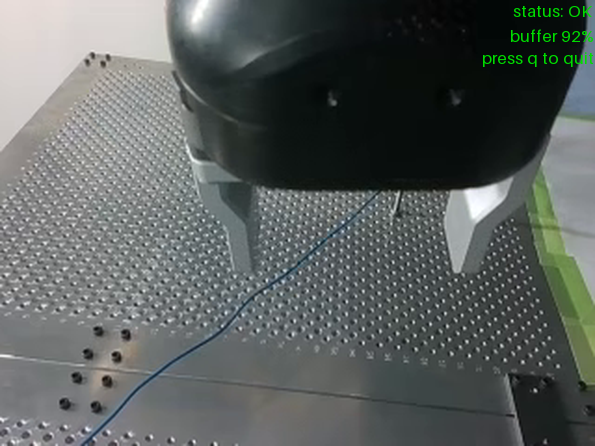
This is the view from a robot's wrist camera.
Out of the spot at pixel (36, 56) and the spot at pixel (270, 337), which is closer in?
spot at pixel (270, 337)
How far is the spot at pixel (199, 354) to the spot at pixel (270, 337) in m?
0.079
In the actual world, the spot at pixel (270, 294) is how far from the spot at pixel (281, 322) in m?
0.046
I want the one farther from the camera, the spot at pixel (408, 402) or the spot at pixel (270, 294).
spot at pixel (270, 294)
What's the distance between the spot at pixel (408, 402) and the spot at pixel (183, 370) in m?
0.234
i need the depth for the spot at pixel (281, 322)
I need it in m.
0.644
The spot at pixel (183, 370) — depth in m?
0.584
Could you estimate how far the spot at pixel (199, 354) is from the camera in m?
0.602
